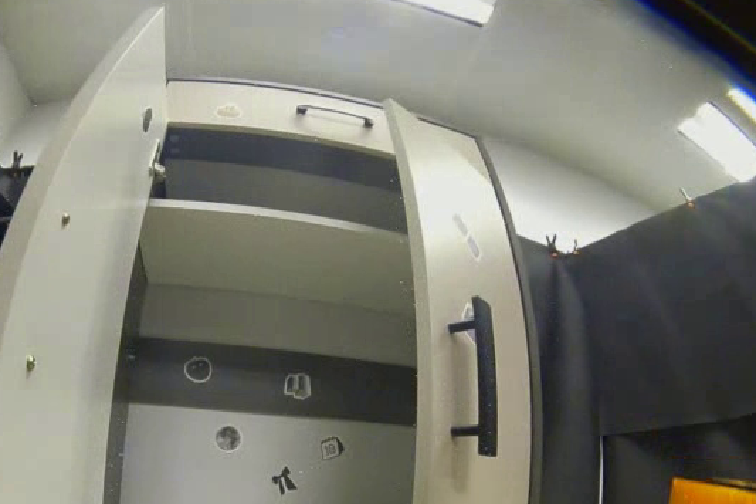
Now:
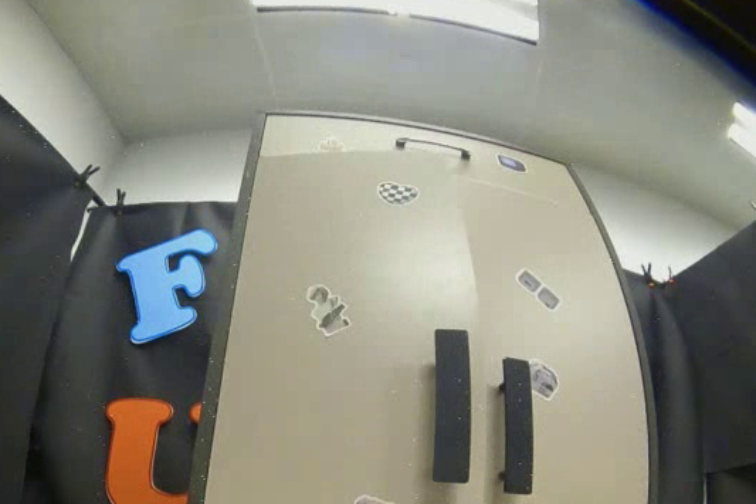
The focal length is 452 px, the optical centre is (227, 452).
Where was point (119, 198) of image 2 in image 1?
[16, 160]
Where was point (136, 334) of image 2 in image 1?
hidden
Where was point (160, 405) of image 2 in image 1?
hidden
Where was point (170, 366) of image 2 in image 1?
hidden
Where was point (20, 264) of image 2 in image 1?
out of view
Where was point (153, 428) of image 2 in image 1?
hidden
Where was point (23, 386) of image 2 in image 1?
out of view
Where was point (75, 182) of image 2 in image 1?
out of view
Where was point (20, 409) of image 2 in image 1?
out of view
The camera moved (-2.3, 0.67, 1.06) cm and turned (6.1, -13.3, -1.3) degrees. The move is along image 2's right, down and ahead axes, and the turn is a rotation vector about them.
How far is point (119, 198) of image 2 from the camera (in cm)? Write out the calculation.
In image 1: (16, 160)
Lens distortion: too large to triangulate
Depth ~ 101.6 cm
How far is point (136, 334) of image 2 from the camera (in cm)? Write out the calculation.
In image 1: hidden, so can't triangulate
Depth ~ 91.7 cm
